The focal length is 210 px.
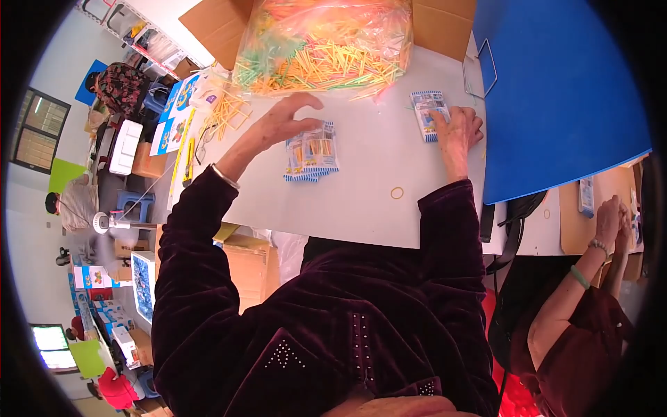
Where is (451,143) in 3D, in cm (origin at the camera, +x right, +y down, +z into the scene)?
(18.5, -10.0, 28.6)

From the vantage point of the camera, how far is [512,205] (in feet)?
0.926

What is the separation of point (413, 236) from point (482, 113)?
1.003 ft

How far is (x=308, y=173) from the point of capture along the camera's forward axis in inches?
15.03

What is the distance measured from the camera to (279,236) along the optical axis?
3.703 feet

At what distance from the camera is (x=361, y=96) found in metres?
0.392

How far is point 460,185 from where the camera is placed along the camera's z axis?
276 millimetres

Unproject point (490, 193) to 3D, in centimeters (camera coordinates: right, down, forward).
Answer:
(27.2, -2.5, 29.5)

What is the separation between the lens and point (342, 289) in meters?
0.284

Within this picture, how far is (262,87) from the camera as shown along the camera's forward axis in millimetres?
412

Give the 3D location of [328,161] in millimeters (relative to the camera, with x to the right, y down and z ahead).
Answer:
(-8, -83, 385)

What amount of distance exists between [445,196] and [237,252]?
0.546m

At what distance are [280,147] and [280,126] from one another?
0.486ft

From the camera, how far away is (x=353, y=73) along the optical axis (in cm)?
39.9

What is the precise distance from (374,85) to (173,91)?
4.311 ft

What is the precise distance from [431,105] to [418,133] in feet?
0.229

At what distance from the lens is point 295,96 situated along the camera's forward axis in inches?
12.19
